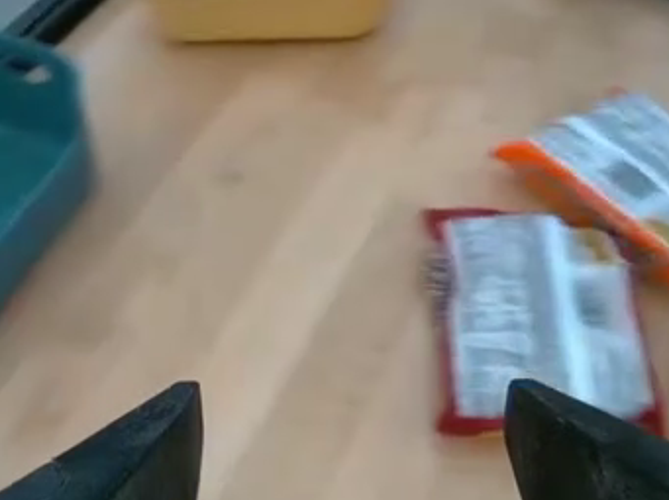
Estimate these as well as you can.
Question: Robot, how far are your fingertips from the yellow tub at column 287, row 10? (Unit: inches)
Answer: About 16.7 inches.

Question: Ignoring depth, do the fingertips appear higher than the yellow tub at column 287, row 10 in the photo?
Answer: No.

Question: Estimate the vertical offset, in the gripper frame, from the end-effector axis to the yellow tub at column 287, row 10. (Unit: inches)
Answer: Up: 4.0 inches.

